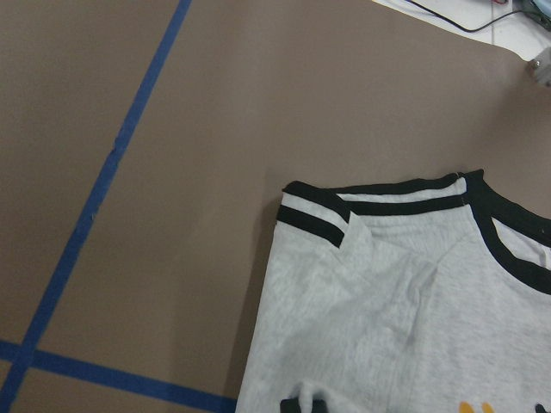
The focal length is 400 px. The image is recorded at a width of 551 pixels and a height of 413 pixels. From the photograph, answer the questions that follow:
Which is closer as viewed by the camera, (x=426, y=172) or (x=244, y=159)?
(x=244, y=159)

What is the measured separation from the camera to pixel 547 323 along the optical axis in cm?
32.7

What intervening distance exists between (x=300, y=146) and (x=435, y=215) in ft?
0.421

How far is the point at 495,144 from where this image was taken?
15.30 inches

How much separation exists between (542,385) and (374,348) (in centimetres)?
14.2

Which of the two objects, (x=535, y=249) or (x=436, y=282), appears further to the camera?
(x=535, y=249)

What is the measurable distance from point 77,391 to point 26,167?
15.4 cm

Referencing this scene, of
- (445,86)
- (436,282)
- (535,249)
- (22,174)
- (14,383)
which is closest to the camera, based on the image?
(14,383)

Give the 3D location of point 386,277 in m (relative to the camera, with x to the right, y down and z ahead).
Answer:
(0.085, 0.053, 0.308)

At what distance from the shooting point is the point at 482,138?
387 millimetres

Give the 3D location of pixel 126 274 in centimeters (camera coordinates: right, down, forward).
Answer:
(-9.9, 4.4, 26.7)

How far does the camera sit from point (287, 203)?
29.7 cm

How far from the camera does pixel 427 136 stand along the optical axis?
372 millimetres

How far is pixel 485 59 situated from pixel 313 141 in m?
0.236

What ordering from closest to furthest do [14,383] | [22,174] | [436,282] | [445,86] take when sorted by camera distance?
[14,383] → [22,174] → [436,282] → [445,86]

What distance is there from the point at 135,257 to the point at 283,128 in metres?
0.158

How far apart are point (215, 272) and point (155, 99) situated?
148 millimetres

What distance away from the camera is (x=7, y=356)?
0.235 meters

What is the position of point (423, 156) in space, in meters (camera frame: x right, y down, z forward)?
(0.133, -0.048, 0.362)

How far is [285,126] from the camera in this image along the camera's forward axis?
340 millimetres

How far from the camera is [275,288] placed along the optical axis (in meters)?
0.273

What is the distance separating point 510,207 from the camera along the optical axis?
1.188ft
